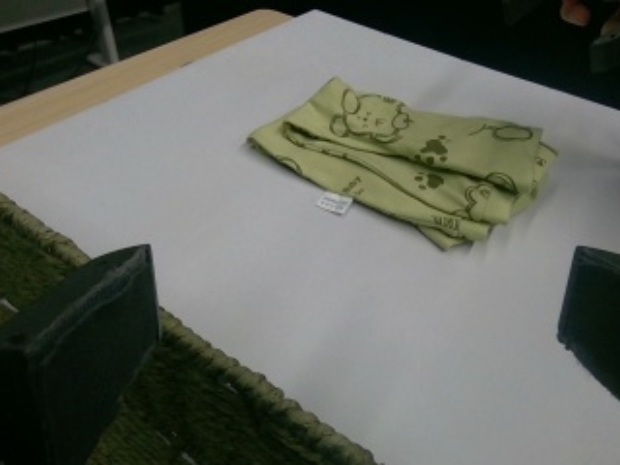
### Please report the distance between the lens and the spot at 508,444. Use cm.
It's roughly 23 cm from the lens.

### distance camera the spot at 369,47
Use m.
0.59 m, roughly.

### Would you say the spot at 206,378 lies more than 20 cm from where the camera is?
no

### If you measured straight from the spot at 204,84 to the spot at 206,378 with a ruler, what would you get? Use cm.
Looks like 41 cm.

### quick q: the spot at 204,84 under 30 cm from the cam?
no

